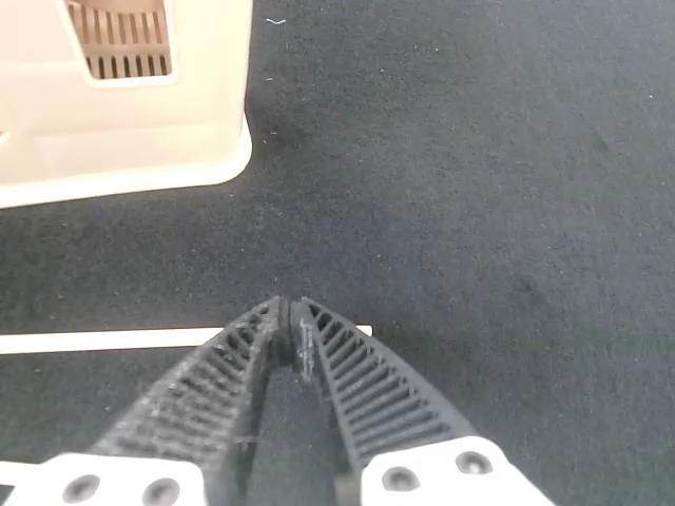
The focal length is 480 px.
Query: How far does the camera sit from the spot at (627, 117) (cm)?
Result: 25 cm
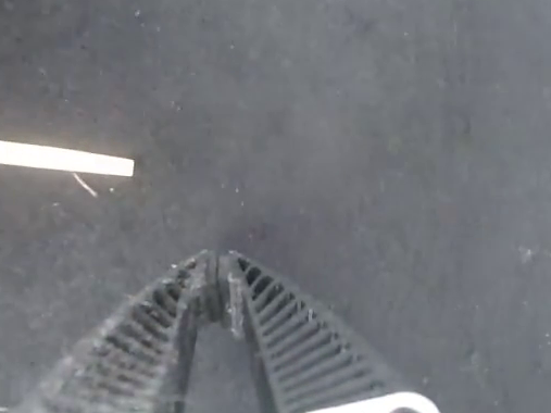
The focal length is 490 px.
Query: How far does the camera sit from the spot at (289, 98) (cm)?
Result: 15 cm
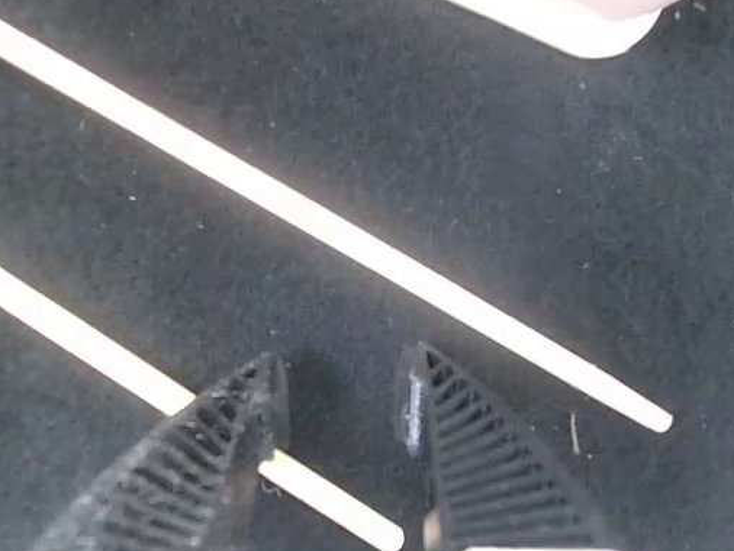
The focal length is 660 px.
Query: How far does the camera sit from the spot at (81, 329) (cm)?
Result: 12 cm
